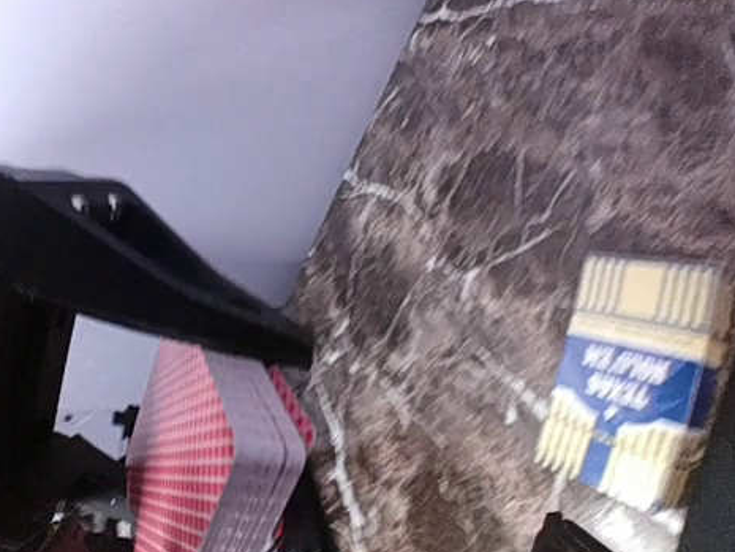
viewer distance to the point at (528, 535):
23 centimeters
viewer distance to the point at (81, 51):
41 centimeters
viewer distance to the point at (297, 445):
9 centimeters
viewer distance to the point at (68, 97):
42 centimeters
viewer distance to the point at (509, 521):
24 centimeters
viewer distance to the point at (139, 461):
14 centimeters
